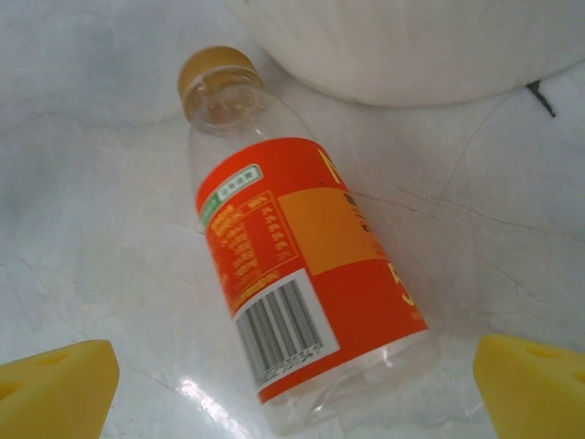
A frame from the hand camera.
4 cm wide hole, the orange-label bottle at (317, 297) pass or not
no

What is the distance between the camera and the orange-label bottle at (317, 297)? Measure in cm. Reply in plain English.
From the viewpoint of this photo, the orange-label bottle at (317, 297) is 9.8 cm away.

